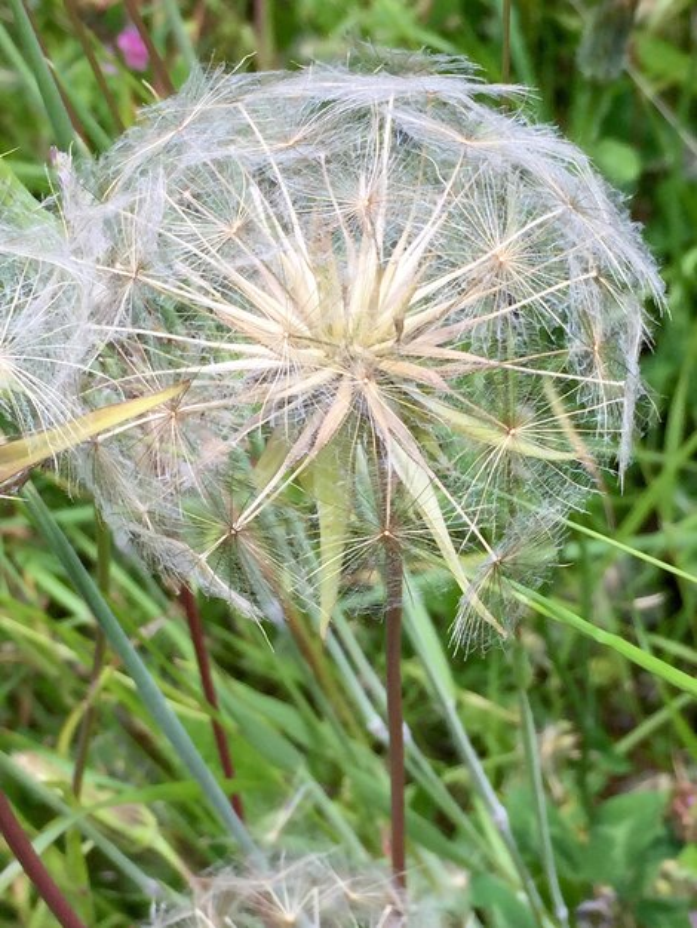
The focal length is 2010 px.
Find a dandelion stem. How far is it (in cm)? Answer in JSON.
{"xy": [395, 682], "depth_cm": 33.1}
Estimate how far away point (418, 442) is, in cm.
32.0
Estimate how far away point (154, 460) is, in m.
0.32
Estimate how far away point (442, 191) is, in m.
0.35
